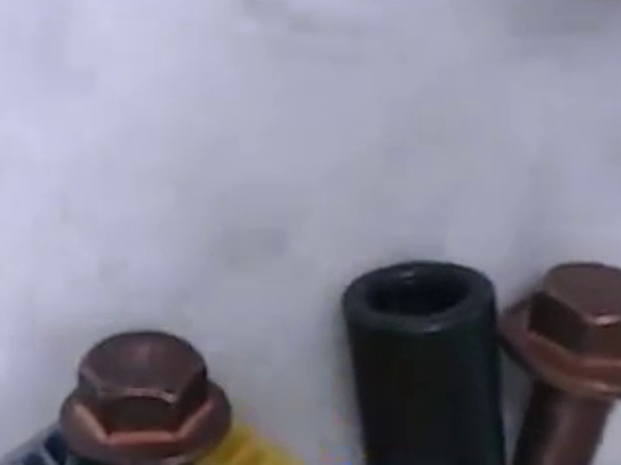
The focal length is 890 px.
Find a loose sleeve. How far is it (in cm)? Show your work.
Location: (426, 404)
Opposite edges: (358, 414), (501, 399)
Size in the image = sqrt((501 - 358)^2 + (414 - 399)^2) = 144 px
True size: about 1.7 cm
Depth = focal length * true size / size in the image = 890 * 1.7 / 144 = 10.5 cm
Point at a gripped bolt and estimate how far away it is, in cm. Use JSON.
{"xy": [144, 404], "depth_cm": 9.8}
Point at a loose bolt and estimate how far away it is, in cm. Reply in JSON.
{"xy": [574, 426], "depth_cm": 11.3}
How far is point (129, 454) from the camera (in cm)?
9.9
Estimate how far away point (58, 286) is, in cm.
11.5
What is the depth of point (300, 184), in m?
0.11
